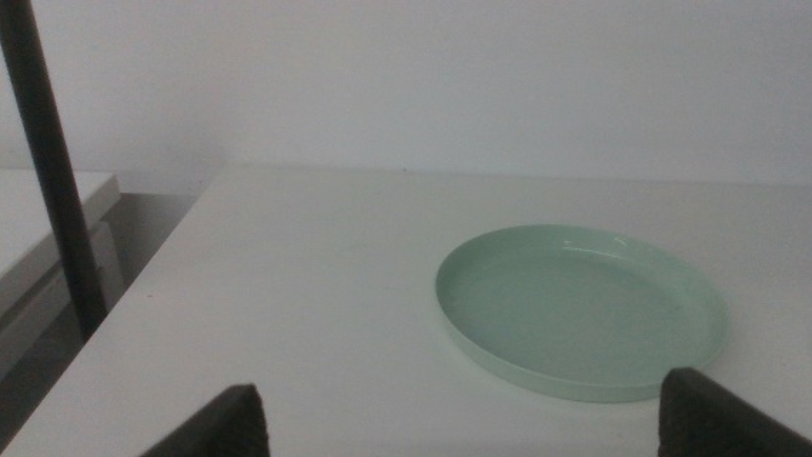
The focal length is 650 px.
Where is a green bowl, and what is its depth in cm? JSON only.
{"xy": [582, 309], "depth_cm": 42.9}
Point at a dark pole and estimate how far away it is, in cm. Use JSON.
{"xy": [52, 157], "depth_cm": 37.0}
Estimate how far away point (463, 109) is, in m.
0.595
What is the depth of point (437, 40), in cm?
56.4
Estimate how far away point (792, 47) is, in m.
0.569
